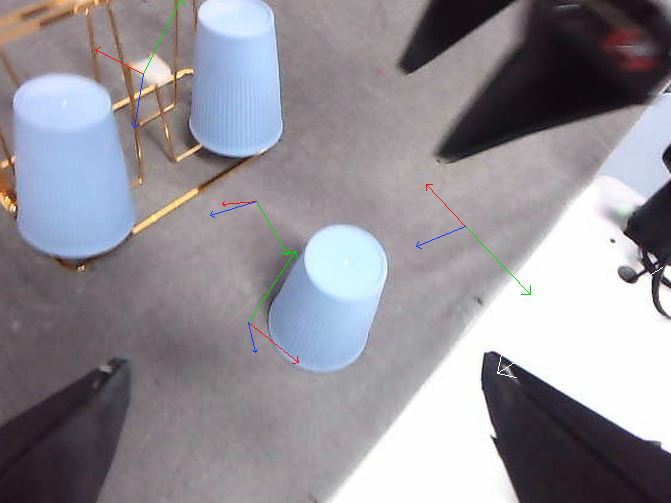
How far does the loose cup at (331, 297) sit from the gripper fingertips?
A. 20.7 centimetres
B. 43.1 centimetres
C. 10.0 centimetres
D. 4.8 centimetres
A. 20.7 centimetres
